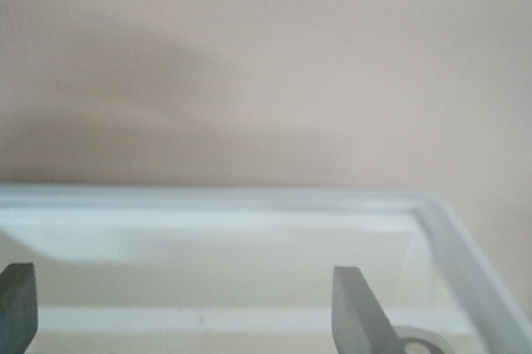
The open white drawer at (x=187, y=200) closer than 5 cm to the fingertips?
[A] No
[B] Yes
A
